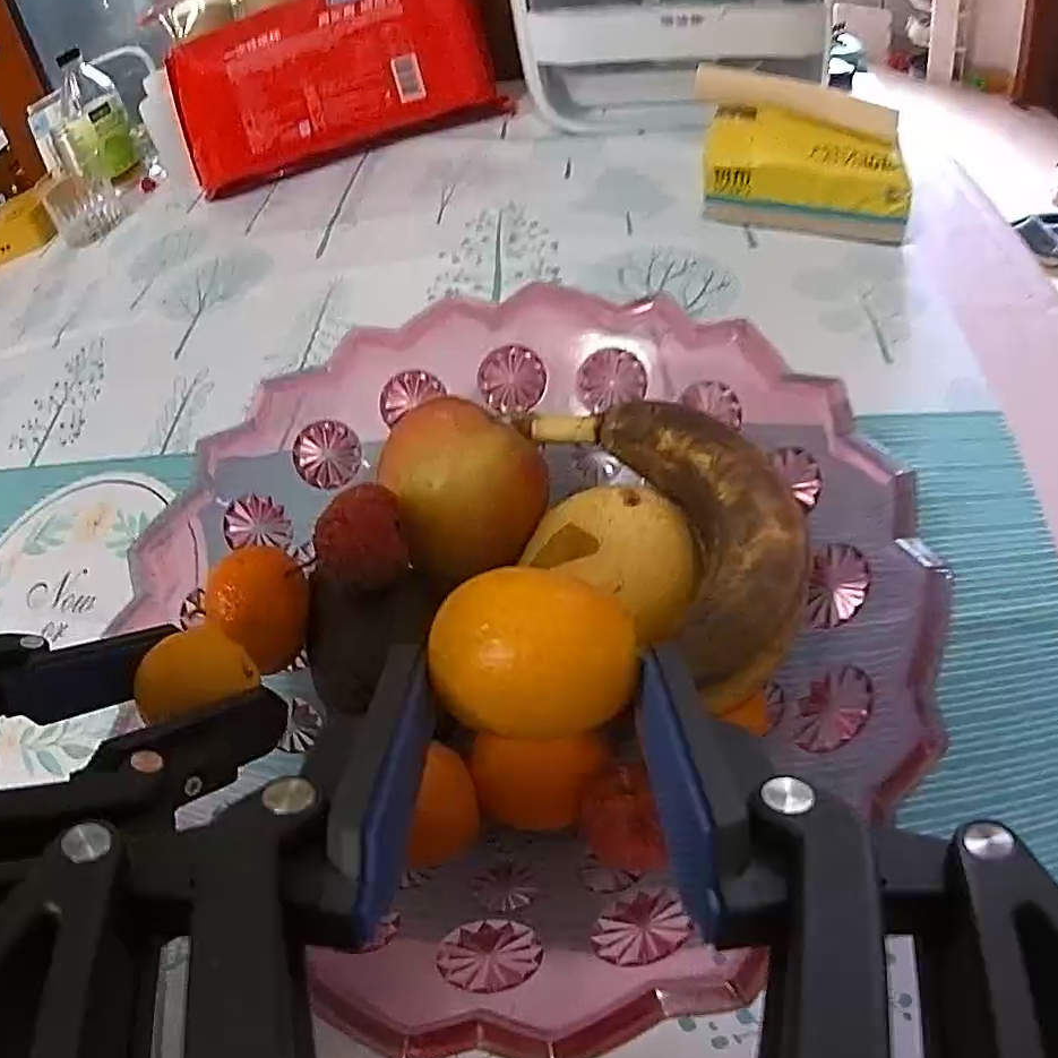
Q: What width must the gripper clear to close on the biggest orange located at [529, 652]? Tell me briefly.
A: Roughly 3.5 centimeters.
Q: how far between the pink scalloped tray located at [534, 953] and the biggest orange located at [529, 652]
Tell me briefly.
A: ~10.9 centimeters
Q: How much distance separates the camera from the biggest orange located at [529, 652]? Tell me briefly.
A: Roughly 10.8 centimeters.
